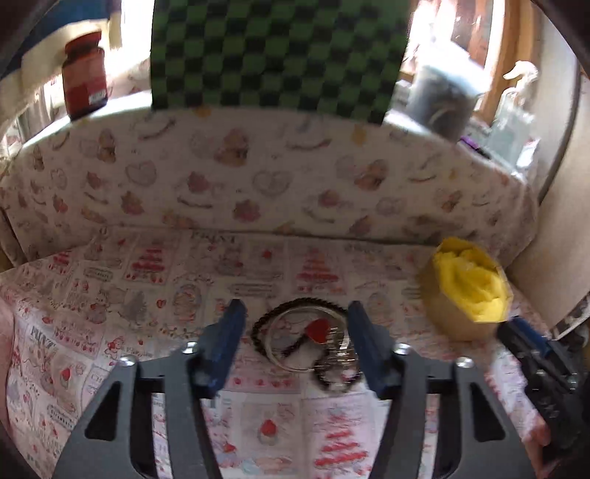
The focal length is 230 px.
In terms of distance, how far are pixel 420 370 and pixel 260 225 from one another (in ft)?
0.694

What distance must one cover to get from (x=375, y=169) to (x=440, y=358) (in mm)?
195

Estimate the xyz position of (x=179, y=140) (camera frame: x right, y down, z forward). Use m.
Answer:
(-0.097, -0.090, 0.160)

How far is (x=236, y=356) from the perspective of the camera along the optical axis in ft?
0.499

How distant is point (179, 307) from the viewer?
169 millimetres

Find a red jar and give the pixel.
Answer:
(84, 77)

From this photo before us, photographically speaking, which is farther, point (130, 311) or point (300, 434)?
point (130, 311)

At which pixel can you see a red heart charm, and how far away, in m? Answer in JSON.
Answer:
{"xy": [317, 328], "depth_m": 0.175}

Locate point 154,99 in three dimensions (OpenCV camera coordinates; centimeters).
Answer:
(-9.7, -10.3, 11.1)

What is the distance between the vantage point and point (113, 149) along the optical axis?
0.149 meters

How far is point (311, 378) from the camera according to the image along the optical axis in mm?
148

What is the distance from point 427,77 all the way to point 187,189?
0.928 feet

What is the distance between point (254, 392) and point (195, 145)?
7.86 inches

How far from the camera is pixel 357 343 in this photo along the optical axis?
9.3 centimetres

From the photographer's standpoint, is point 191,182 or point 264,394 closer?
point 264,394

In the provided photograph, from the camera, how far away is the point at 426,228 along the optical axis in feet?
0.876

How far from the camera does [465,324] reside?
16.0cm

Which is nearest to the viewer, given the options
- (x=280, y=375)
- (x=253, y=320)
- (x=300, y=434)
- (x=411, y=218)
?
(x=300, y=434)

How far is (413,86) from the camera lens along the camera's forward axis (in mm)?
190
